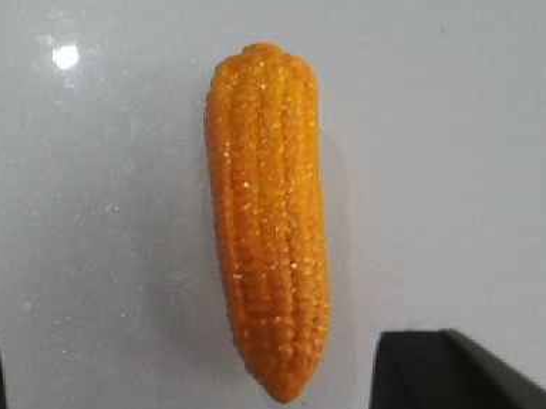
**Looking at the corn, how wide is it? No need to be exact. Tell me briefly.**
4cm, roughly.

**I'd like the real length of the corn, please. No need to be exact. Tell me briefly.**
14cm.

**distance camera the corn
No need to be exact. Tell me briefly.**
The depth is 26cm.

